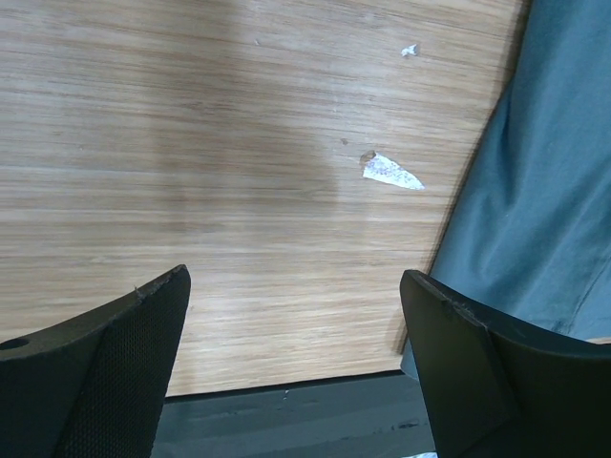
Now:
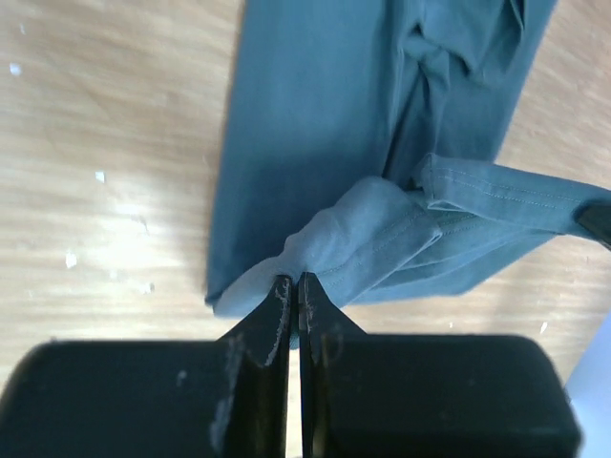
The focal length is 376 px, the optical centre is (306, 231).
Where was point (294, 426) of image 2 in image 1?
moved
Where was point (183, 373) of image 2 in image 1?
on the gripper
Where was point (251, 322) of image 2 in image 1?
on the gripper
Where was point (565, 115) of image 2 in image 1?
out of view
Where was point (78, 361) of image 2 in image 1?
on the gripper
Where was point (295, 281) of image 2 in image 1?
on the gripper
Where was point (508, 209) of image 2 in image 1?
out of view
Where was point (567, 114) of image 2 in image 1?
out of view
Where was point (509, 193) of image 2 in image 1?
out of view
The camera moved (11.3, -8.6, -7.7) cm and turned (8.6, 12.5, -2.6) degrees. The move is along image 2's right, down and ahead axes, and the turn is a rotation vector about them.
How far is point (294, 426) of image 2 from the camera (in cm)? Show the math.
Match in image 1: it moved, so can't triangulate
Estimated depth ~ 8.1 cm
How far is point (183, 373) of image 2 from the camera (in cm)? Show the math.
Match in image 1: it moves with the camera, so can't triangulate
Estimated depth ~ 3.2 cm
